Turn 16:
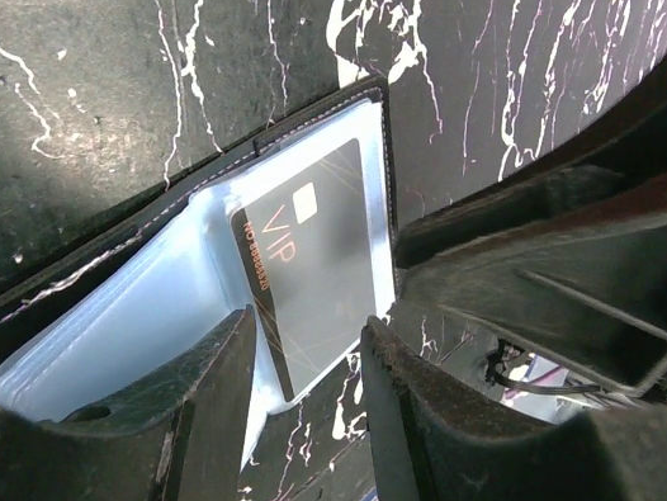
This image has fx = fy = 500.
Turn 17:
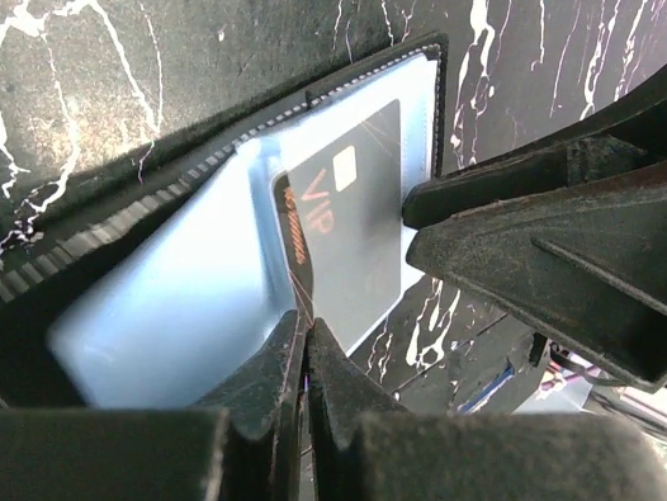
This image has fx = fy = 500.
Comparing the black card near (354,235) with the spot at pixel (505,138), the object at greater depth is the spot at pixel (505,138).
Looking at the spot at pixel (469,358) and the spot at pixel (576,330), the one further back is the spot at pixel (469,358).
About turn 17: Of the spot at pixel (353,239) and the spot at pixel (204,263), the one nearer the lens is the spot at pixel (204,263).
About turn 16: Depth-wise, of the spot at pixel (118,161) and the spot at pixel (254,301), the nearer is the spot at pixel (118,161).
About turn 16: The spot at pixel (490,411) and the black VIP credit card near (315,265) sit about 0.10 metres from each other.
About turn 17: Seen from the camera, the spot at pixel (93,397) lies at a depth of 0.10 metres.
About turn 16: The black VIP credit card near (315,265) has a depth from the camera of 0.17 metres.
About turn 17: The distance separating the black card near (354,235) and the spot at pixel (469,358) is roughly 0.19 metres.
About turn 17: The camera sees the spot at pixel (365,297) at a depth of 0.18 metres.
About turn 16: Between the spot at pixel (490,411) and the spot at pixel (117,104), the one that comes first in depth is the spot at pixel (490,411).
